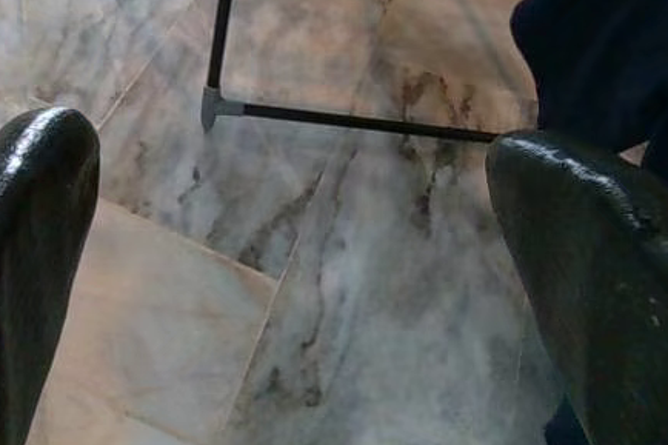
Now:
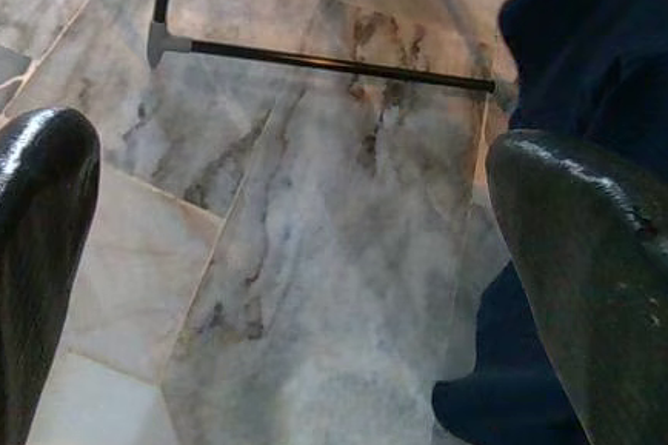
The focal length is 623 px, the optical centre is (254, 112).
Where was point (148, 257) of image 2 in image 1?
[204, 320]
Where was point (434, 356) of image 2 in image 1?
[501, 428]
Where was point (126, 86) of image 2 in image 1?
[181, 150]
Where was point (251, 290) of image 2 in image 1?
[308, 354]
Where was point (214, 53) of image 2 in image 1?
[266, 115]
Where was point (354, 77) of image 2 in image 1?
[405, 137]
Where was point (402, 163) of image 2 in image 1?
[457, 224]
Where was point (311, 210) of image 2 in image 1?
[366, 272]
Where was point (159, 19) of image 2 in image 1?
[212, 83]
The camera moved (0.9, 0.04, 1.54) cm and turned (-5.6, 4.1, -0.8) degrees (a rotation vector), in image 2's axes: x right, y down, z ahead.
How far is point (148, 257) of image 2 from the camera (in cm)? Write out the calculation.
In image 1: (204, 320)
Lens distortion: small
With the camera's turn undone = (204, 320) rotated by (5.6, -4.1, 0.8) degrees = (158, 255)
Parallax in x = 158 - 148 = 10 px
Pixels from centre = 158 - 254 = -96 px
Depth = (focal length × move right - pixels from centre × move ahead) / parallax = (623 × 0.9 - (-96) × 1.54) / 10 = (560.7 - (-147.84)) / 10 = 708.54 / 10 = 70.9 cm
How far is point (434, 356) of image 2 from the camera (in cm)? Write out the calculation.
In image 1: (501, 428)
Lens distortion: small
With the camera's turn undone = (501, 428) rotated by (5.6, -4.1, 0.8) degrees = (438, 351)
Parallax in y = 351 - 356 = -5 px, too small to triangulate
Estimated depth ≈ 73.8 cm
